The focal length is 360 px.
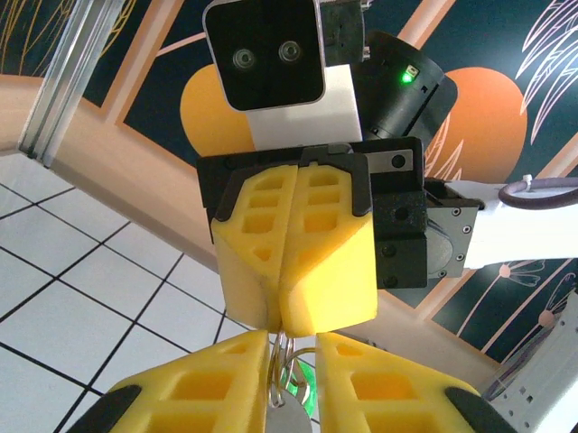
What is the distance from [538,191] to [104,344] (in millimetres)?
420

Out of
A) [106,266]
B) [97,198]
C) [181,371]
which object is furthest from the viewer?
[97,198]

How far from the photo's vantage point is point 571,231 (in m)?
0.261

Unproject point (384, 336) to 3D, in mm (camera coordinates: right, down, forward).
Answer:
(203, 246, 743)

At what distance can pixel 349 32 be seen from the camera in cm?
13.4

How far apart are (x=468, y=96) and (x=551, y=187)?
38.2 cm

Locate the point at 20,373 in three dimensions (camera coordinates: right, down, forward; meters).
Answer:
(-0.226, 0.131, 0.299)

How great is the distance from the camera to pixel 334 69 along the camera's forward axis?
0.145 metres

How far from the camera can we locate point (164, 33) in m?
0.572

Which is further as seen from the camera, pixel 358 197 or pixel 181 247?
pixel 181 247

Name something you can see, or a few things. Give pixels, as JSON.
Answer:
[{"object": "thin wire keyring", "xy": [275, 360]}]

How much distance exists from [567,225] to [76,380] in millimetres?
427

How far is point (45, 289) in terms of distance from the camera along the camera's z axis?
38.1 cm

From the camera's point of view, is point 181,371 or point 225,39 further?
point 225,39

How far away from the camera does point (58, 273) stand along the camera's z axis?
40.8 centimetres

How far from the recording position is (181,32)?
57.0cm

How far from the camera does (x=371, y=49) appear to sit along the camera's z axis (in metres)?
0.209

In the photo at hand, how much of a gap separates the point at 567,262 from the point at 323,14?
0.778 m
